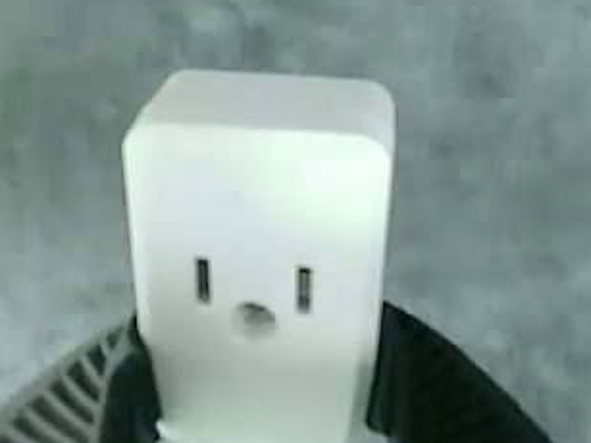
Determine whether point <91, 91> is positioned at a distance of less than 12 cm from the camera.
A. No
B. Yes
-> A
what is distance of point <25, 207> to the camera
A. 9.0 cm
B. 18.8 cm
C. 39.4 cm
D. 4.3 cm
-> B
Checking: how far is point <191, 280> from my camera right now?
A. 20.2 cm
B. 11.2 cm
C. 6.2 cm
D. 36.4 cm
-> B
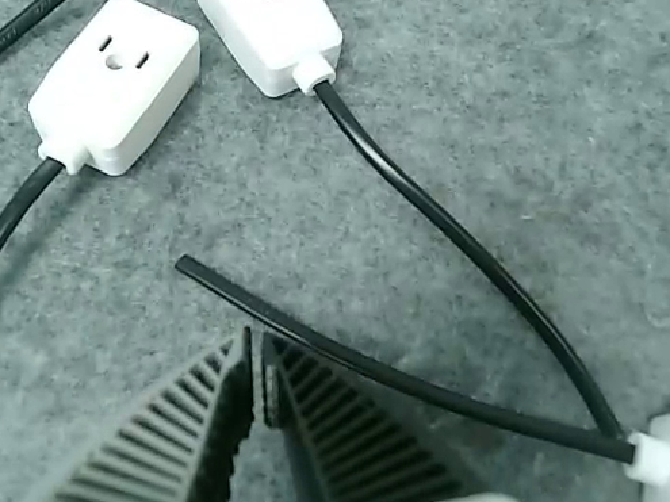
Determine whether point <626, 2> is positioned at a distance of less than 10 cm from the camera.
A. No
B. Yes
-> A
what is distance of point <209, 138> to the camera
A. 18.3 cm
B. 11.5 cm
-> A
Checking: how far is point <237, 360> from my camera right now?
A. 11.2 cm
B. 19.1 cm
-> A
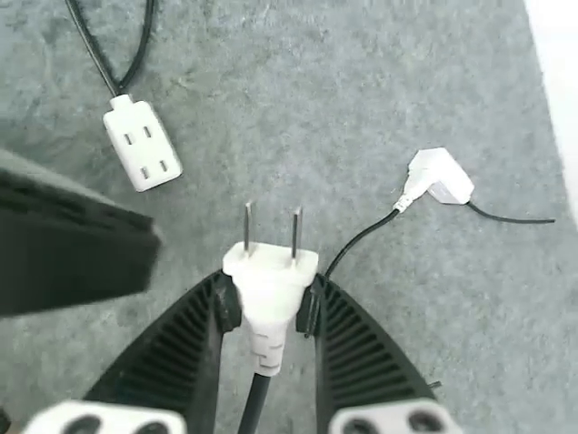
Determine whether point <54, 378> is positioned at a distance of less than 20 cm from the camera.
A. No
B. Yes
-> A
what is distance of point <135, 359> to the camera
A. 28.5 cm
B. 8.9 cm
C. 51.1 cm
D. 15.9 cm
-> B
Checking: how far is point <26, 26> from my camera right now?
A. 23.9 cm
B. 39.2 cm
-> A
